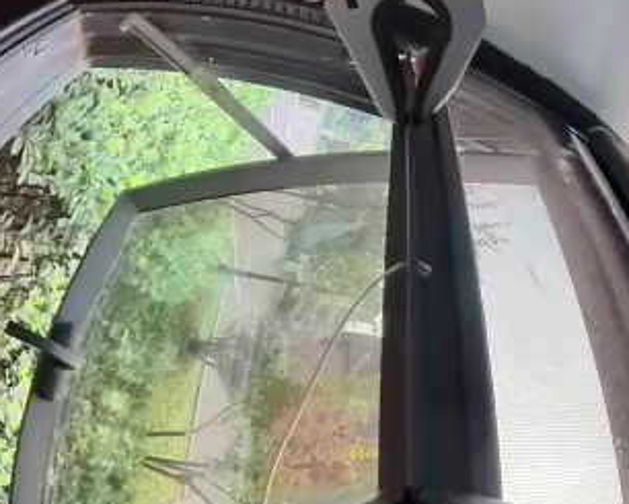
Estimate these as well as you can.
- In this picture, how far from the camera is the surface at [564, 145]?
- 38.0 cm.
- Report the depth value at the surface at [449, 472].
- 8.7 cm.
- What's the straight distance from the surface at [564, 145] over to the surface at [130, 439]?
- 71.6 cm.
